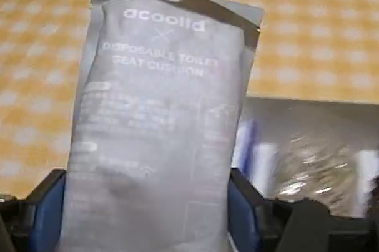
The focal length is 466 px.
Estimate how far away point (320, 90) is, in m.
0.440
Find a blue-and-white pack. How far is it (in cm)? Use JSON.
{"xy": [249, 149], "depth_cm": 34.7}
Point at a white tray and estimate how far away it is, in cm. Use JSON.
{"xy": [358, 117], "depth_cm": 35.9}
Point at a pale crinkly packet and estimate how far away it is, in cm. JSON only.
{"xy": [309, 161], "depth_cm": 33.1}
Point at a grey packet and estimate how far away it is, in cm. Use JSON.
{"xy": [159, 117], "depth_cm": 13.3}
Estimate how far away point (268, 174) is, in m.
0.358
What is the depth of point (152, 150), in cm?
12.8
